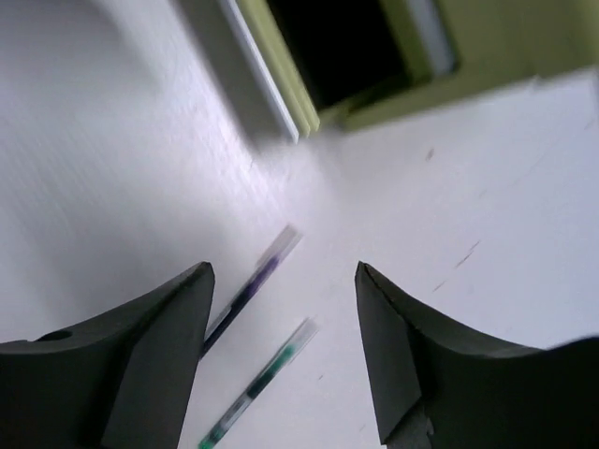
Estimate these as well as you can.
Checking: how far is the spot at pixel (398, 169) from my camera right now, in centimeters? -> 32.8 cm.
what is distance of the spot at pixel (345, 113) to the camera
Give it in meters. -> 0.292 m.
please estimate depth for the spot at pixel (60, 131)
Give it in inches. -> 9.7 in.
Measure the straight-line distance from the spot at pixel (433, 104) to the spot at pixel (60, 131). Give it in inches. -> 9.4 in.
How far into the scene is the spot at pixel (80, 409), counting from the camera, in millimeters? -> 62 mm.
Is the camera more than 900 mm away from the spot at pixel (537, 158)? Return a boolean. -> False
